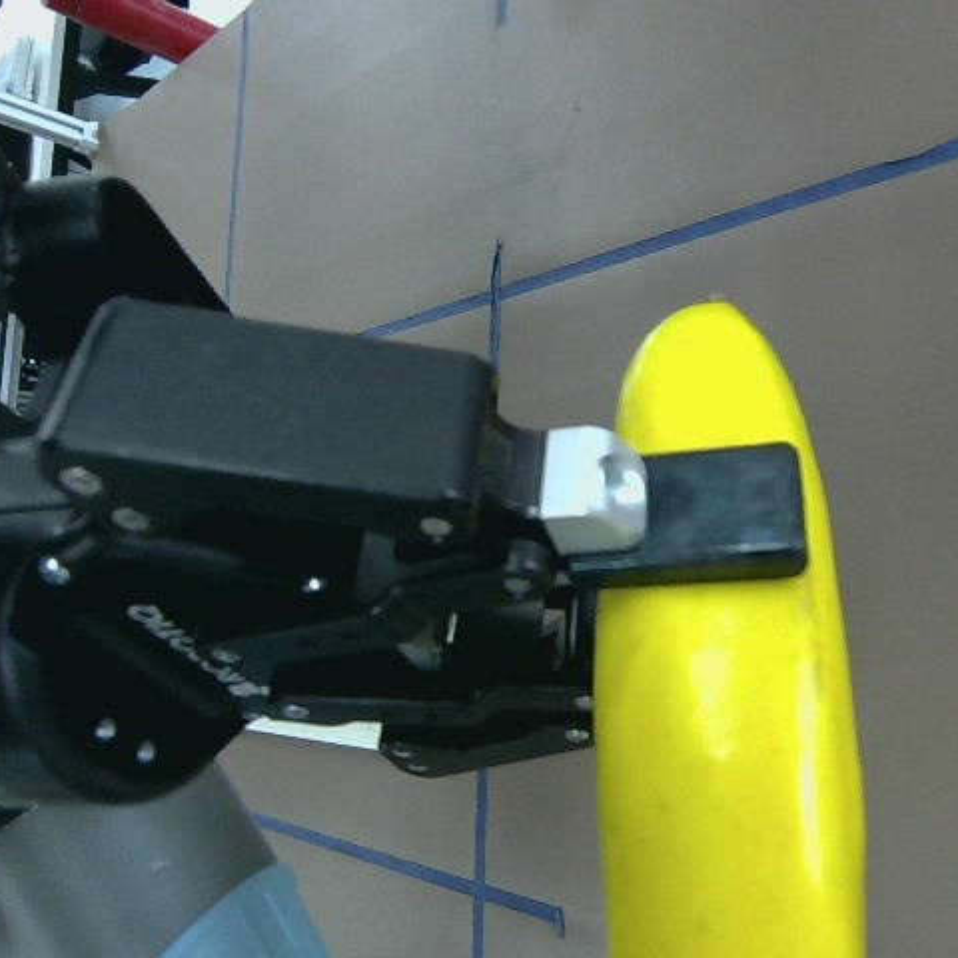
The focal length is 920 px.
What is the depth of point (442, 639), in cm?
19.8
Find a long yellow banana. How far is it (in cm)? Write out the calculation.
Position in the image: (727, 749)
Endpoints: (597, 639), (842, 627)
Size in the image = sqrt((842 - 597)^2 + (639 - 627)^2) = 245 px
Real size: about 4.5 cm
Depth = focal length * real size / size in the image = 920 * 4.5 / 245 = 16.9 cm
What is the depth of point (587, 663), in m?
0.201
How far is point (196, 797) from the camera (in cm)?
25.4
